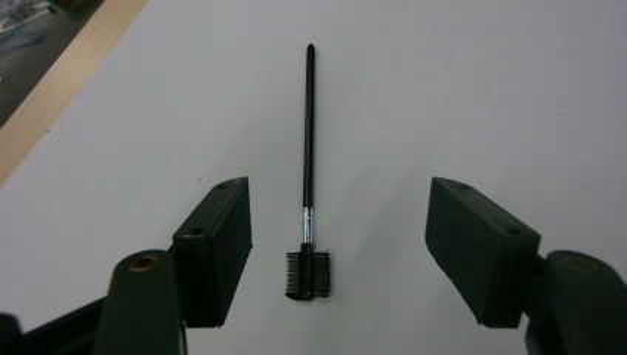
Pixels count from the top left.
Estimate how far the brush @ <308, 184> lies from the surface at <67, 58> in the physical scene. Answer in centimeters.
31.0cm
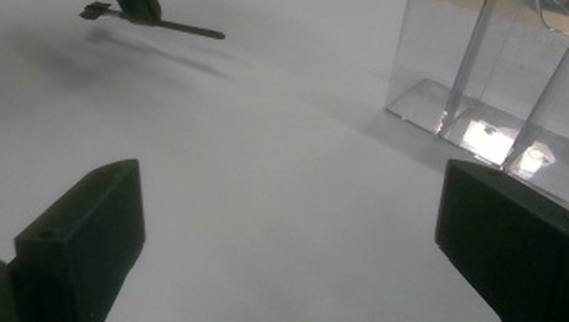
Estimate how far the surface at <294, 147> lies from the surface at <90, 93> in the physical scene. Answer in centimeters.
16.8cm
